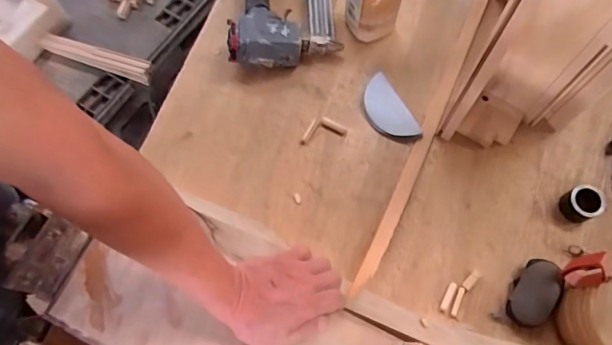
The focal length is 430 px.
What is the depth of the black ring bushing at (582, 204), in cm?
60.6
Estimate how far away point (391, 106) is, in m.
0.649
